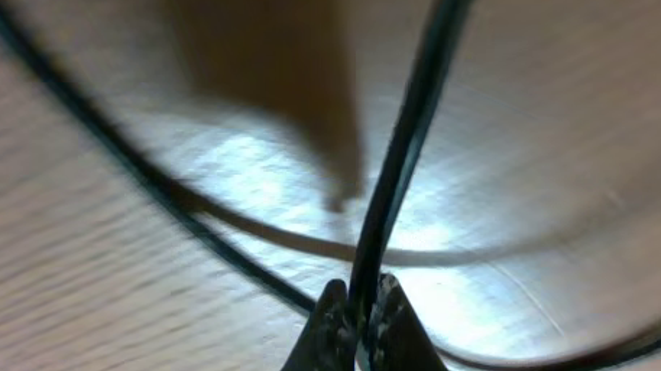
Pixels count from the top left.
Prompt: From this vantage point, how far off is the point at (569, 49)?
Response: 9.1 centimetres

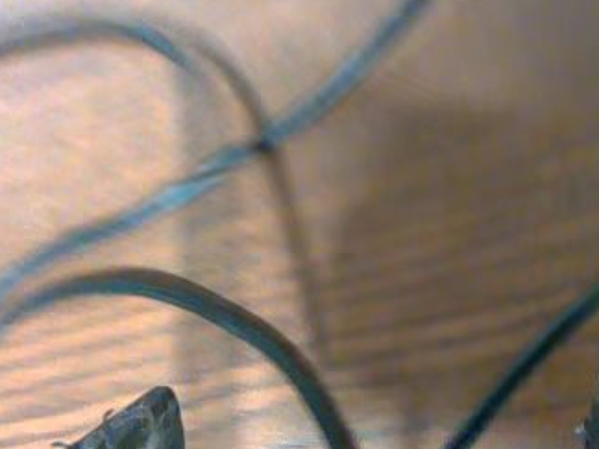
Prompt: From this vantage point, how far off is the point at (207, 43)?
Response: 18.4 centimetres

